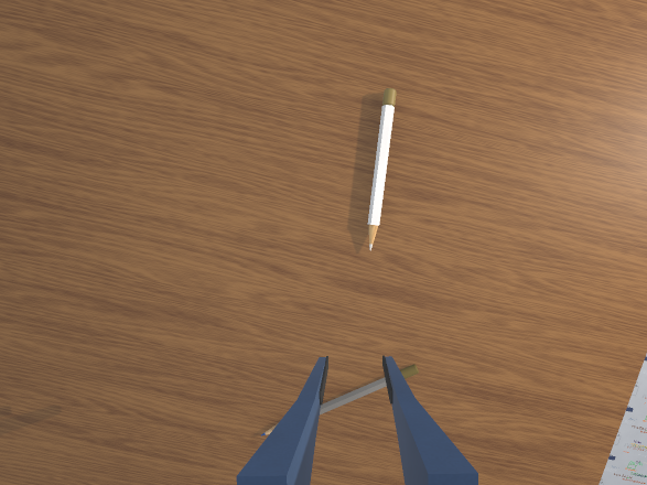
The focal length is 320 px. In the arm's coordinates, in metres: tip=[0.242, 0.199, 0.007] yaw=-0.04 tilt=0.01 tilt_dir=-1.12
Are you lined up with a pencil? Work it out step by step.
Pencil: at (358, 392)
Where the gripper would land: (354, 309)
Error right in the image ≈ 0.004 m
Error up in the image ≈ -0.068 m
Image right, in the arm's axes = (cos(yaw), sin(yaw)) = (cos(-0.04), sin(-0.04)) = (0.999, -0.040)
Image up, in the arm's axes = (-sin(yaw), cos(yaw)) = (0.040, 0.999)
Move = error right × image right + error up × image up = 0.004 × (0.999, -0.040) + (-0.068) × (0.040, 0.999) = (0.001, -0.068) m
New position = tip + move = (0.242, 0.199) + (0.001, -0.068) = (0.243, 0.131) m
Length of the move = √(0.001² + (-0.068)²) = 0.068 m
Lined up (within 0.02 m)? 0.068 ≥ 0.02, so no
